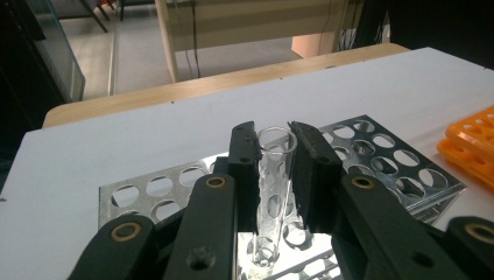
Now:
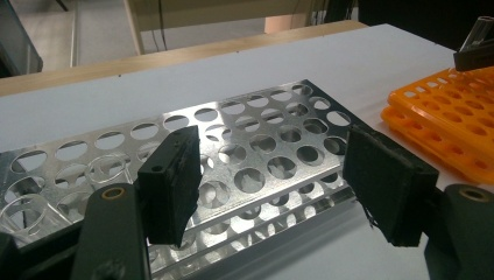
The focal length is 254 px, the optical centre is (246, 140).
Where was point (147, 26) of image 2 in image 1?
[181, 47]
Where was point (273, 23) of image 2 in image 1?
[300, 43]
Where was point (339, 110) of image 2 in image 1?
[405, 148]
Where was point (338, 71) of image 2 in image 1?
[384, 99]
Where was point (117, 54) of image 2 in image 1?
[150, 72]
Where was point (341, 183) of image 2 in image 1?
hidden
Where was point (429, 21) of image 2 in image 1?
[469, 39]
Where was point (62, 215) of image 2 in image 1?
hidden
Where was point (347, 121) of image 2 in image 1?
[415, 161]
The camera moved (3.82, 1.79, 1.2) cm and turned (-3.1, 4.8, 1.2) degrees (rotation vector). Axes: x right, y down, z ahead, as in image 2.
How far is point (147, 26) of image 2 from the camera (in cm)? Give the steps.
Same point in image 1: (181, 47)
Lens distortion: small
With the camera's turn undone = (181, 47) rotated by (3.1, -4.8, -1.2) degrees = (154, 30)
Parallax in x = 154 − 147 = 7 px, too small to triangulate
Depth by eye ≈ 139.2 cm
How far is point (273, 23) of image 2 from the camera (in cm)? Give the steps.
Same point in image 1: (300, 43)
Lens distortion: small
With the camera's turn undone = (300, 43) rotated by (3.1, -4.8, -1.2) degrees = (277, 27)
Parallax in x = 277 − 273 = 4 px, too small to triangulate
Depth by eye ≈ 205.0 cm
